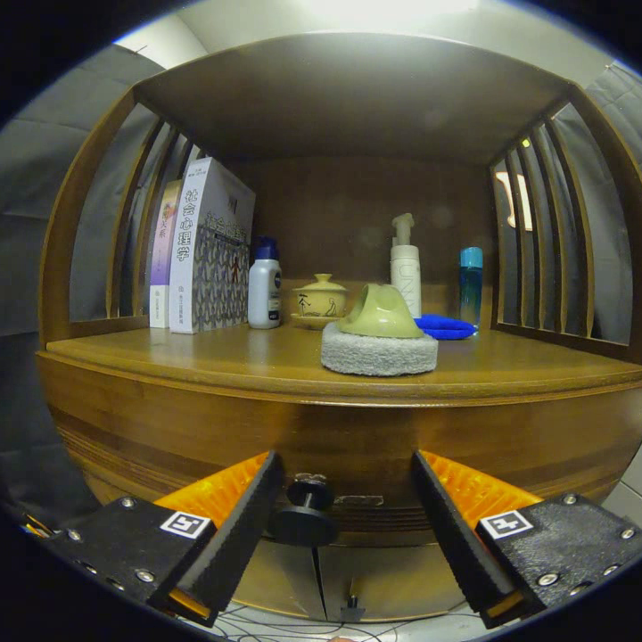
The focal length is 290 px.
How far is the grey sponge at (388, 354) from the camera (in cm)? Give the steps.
True span ≈ 7.2 cm
Edge pixels: (321, 345), (436, 361)
Span in pixels = √((436 - 321)² + (361 - 345)²) = 116 px
Distance from the camera = focal length × true span / span in pixels = 290 × 7.2 / 116 = 18.0 cm
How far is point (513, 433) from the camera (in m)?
0.138
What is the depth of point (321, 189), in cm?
46.8
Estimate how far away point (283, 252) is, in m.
0.485
